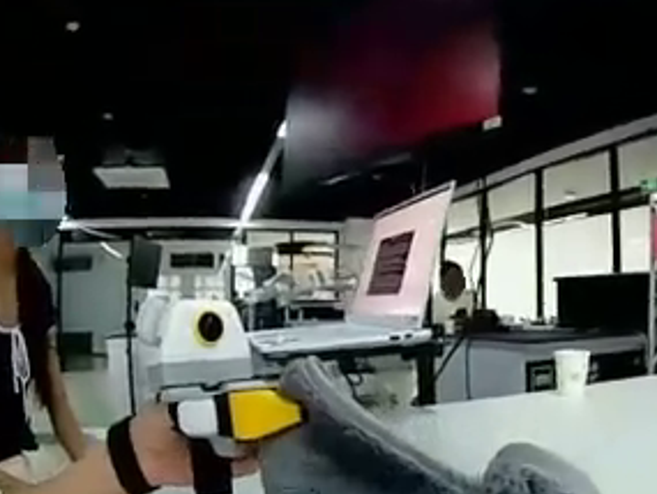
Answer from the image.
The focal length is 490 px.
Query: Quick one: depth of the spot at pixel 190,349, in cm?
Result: 34.1 centimetres
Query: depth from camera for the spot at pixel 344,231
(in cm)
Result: 616.8 centimetres
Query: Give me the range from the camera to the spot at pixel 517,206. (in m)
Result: 4.941 metres
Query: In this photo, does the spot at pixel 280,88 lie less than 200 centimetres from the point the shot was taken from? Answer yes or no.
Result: no
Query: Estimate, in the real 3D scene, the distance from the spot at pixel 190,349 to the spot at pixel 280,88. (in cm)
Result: 378.7 centimetres
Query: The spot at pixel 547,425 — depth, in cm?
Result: 58.2 centimetres
